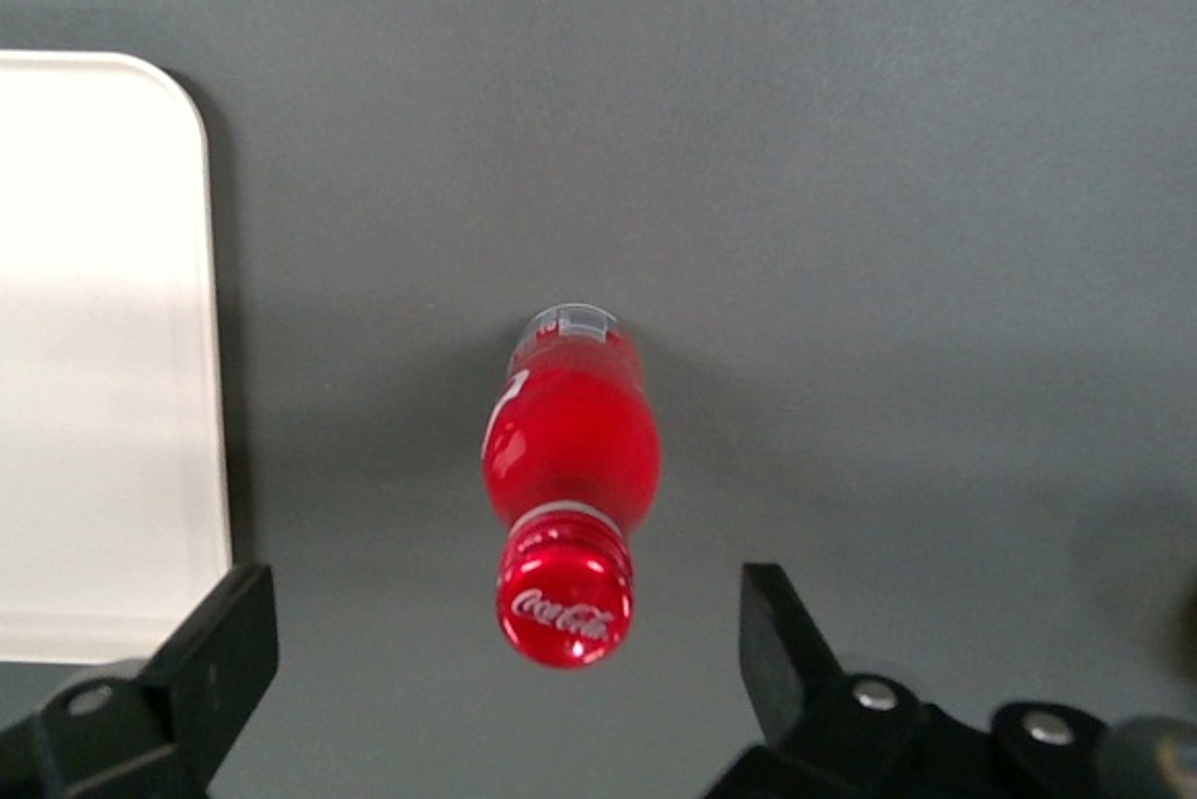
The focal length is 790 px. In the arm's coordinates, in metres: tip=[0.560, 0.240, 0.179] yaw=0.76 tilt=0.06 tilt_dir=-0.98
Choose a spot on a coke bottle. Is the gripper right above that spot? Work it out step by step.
Coke bottle: pixel (569, 469)
Spot straight below the gripper: (514, 472)
Error right in the picture ≈ 0.014 m
Error up in the picture ≈ 0.000 m
Picture right, in the arm's axes = (cos(yaw), sin(yaw)) = (cos(0.76), sin(0.76)) = (0.725, 0.689)
Picture up, in the arm's axes = (-sin(yaw), cos(yaw)) = (-0.689, 0.725)
Move = error right · picture right + error up · picture up = 0.014 · (0.725, 0.689) + 0.000 · (-0.689, 0.725) = (0.010, 0.010) m
Goal = tip + move = (0.560, 0.240) + (0.010, 0.010) = (0.570, 0.250) m
Distance to move = √(0.010² + 0.010²) = 0.014 m
Lined up (within 0.02 m)? 0.014 < 0.02, so yes
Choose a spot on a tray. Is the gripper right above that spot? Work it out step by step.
Tray: pixel (37, 348)
Spot straight below the gripper: (514, 472)
Error right in the picture ≈ -0.207 m
Error up in the picture ≈ 0.008 m
Picture right, in the arm's axes = (cos(yaw), sin(yaw)) = (cos(0.76), sin(0.76)) = (0.725, 0.689)
Picture up, in the arm's axes = (-sin(yaw), cos(yaw)) = (-0.689, 0.725)
Move = error right · picture right + error up · picture up = -0.207 · (0.725, 0.689) + 0.008 · (-0.689, 0.725) = (-0.156, -0.137) m
Goal = tip + move = (0.560, 0.240) + (-0.156, -0.137) = (0.404, 0.103) m
Distance to move = √((-0.156)² + (-0.137)²) = 0.208 m
Lined up (within 0.02 m)? 0.208 ≥ 0.02, so no
